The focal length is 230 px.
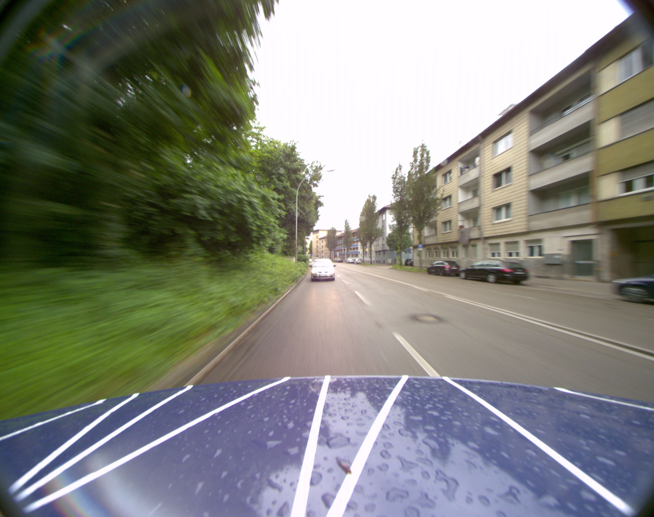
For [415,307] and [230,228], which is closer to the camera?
[415,307]

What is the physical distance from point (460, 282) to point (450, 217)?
39.7 feet

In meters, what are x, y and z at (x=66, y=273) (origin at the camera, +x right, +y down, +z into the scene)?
(-4.80, 0.22, 4.21)

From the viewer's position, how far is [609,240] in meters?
12.5

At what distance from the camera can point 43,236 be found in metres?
3.45

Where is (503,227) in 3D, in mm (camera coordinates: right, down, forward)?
(14667, -2780, 19212)

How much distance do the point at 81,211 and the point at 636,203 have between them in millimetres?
20792

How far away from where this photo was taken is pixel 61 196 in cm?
386

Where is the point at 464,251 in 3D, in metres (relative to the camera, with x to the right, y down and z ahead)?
(14.77, -1.04, 24.90)

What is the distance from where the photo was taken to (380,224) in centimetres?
5572

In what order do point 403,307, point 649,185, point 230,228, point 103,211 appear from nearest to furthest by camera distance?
point 103,211 → point 403,307 → point 230,228 → point 649,185

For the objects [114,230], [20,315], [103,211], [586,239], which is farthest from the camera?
[586,239]

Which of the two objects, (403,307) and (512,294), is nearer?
(403,307)

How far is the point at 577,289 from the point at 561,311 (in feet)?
27.5

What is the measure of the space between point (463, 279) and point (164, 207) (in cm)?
1873

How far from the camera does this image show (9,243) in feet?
12.1

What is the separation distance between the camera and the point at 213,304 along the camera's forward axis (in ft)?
16.4

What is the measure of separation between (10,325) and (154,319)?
137 cm

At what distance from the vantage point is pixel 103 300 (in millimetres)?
3575

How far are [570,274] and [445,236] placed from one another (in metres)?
13.9

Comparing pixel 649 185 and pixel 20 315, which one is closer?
pixel 20 315

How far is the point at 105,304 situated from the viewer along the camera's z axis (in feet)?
12.1

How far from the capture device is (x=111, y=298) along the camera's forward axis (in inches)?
148
